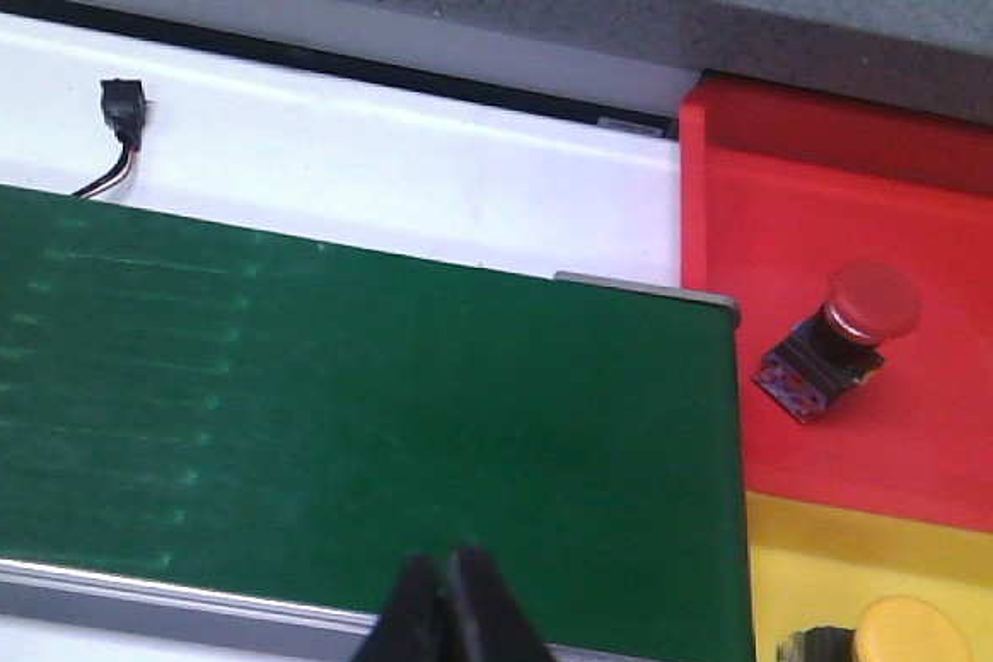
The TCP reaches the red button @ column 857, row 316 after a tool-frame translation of 17 centimetres right, 2 centimetres down and 24 centimetres forward.
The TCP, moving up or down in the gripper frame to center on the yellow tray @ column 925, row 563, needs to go 13 centimetres down.
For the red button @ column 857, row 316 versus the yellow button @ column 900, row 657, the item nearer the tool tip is the yellow button.
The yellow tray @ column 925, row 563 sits 33 centimetres from the gripper's fingertips.
